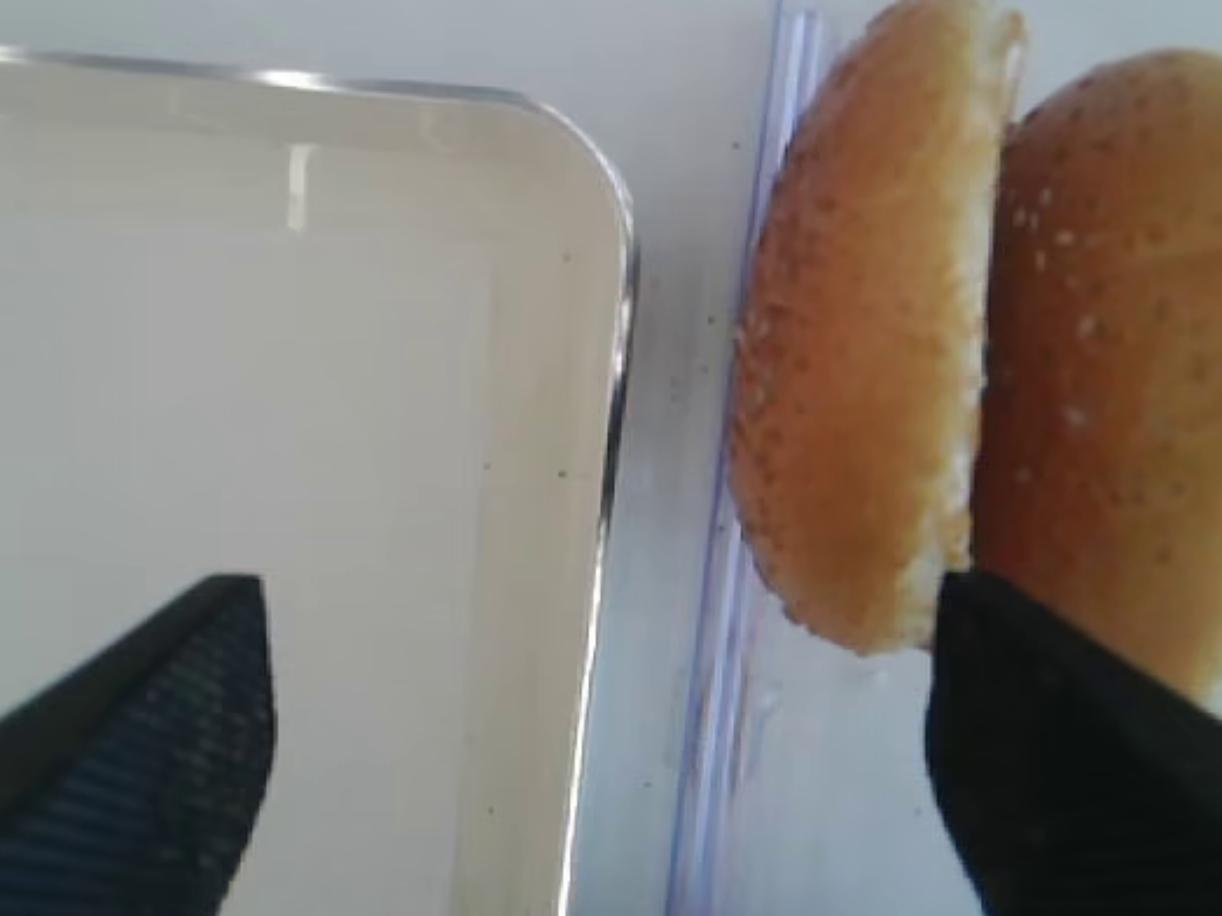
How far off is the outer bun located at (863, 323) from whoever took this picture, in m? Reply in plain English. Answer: From the lens, the outer bun located at (863, 323) is about 0.131 m away.
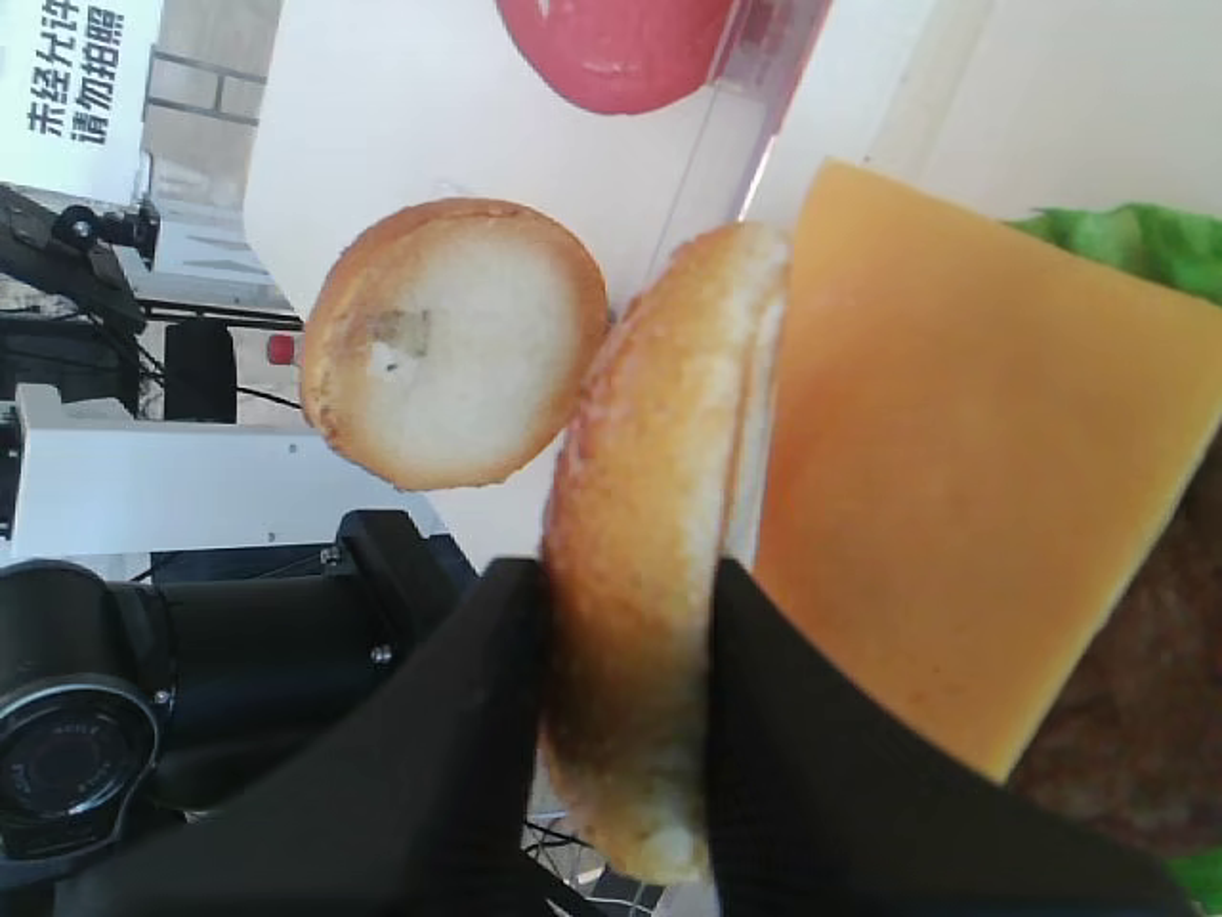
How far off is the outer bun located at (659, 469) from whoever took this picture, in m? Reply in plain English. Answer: From the lens, the outer bun located at (659, 469) is about 0.102 m away.
